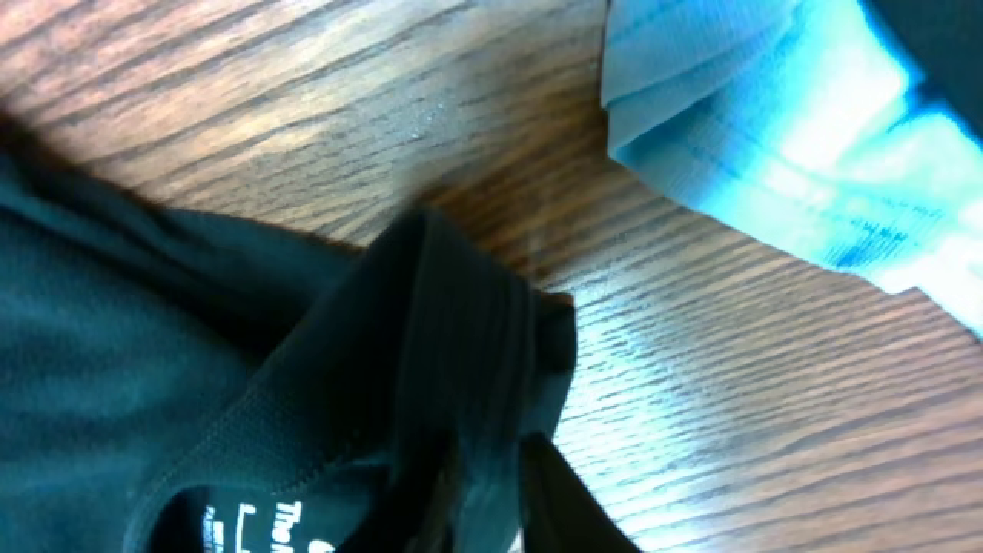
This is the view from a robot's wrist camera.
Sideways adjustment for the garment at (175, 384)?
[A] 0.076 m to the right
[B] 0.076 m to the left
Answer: B
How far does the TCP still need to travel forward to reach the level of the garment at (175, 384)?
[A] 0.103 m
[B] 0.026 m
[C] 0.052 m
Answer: B
